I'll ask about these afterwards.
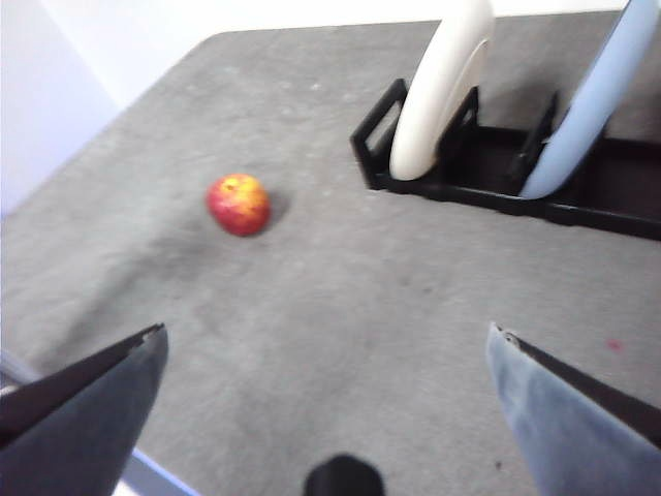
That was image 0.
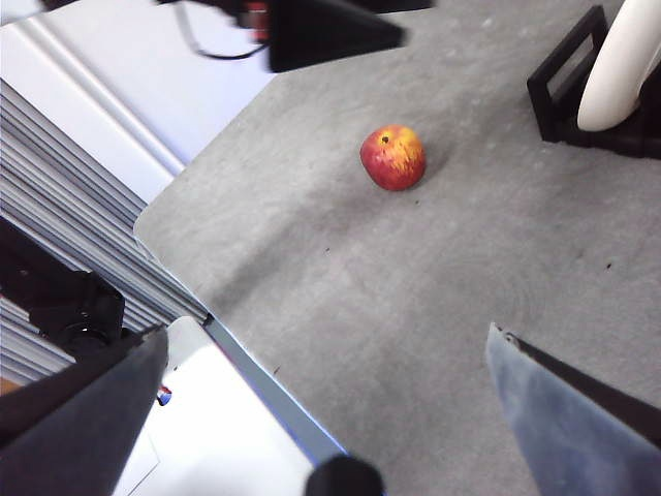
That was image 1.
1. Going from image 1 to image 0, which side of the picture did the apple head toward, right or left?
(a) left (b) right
(a)
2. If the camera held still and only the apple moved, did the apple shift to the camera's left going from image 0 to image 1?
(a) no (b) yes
(a)
